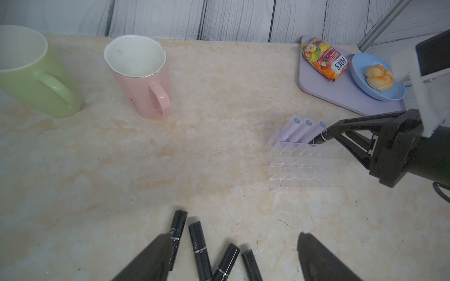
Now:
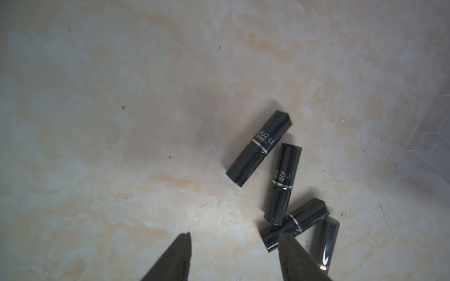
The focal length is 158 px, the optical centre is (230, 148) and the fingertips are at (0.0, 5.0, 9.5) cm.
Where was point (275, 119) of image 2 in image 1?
[175, 216]
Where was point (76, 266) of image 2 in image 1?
out of view
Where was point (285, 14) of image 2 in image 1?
[161, 164]
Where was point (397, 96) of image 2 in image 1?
[244, 159]
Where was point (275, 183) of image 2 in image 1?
[195, 252]
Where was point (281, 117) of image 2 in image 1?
[177, 214]
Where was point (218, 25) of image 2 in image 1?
[127, 190]
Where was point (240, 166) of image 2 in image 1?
[170, 258]
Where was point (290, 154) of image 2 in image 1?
[194, 229]
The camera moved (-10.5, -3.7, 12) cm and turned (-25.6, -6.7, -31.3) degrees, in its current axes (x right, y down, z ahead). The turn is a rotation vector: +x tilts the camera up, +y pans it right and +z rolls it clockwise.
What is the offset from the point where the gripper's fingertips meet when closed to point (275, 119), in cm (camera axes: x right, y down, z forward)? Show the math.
In image 1: (175, 216)
Lens distortion: small
Without the rotation = (175, 216) rotated by (25.6, 6.7, 31.3) degrees = (190, 114)
Shift in x = 190 − 275 = -85 px
Pixels from centre = 190 − 230 = -40 px
Depth = (focal length × move right − pixels from centre × move ahead) / shift = (158 × (-10.5) − (-40) × 12) / (-85) = (-1659 − (-480)) / (-85) = -1179 / (-85) = 13.9 cm
Right of the camera ≈ 4.0 cm
Down from the camera ≈ -2.4 cm
Offset = (right, down, depth) − fingertips = (4.0, -2.4, 13.9) − (0.0, 5.0, 9.5) = (4.0, -7.4, 4.4) cm
Would closing now pinch that exact spot? no
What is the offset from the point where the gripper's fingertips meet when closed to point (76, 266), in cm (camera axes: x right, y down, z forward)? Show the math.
In image 1: out of view, so can't triangulate
Depth by eye ≈ 13.9 cm
Right of the camera ≈ -13.7 cm
Down from the camera ≈ 9.8 cm
Offset = (right, down, depth) − fingertips = (-13.7, 9.8, 13.9) − (0.0, 5.0, 9.5) = (-13.7, 4.8, 4.4) cm
Would closing now pinch that exact spot? no
